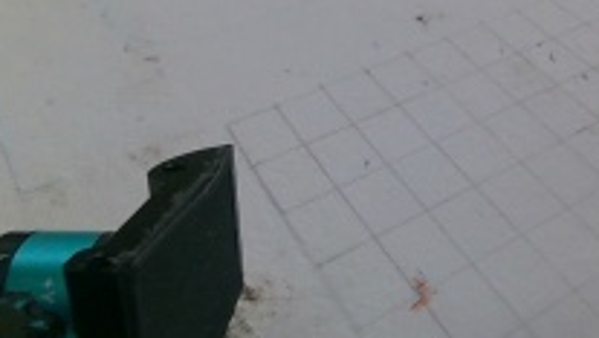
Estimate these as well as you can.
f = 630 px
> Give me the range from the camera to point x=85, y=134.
I'd say 0.240 m.
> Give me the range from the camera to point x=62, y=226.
I'd say 0.212 m.
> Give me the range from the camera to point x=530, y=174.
I'd say 0.206 m.
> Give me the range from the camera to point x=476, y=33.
I'd say 0.261 m.
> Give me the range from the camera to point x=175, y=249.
I'd say 0.083 m.
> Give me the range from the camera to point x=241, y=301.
I'd say 0.186 m.
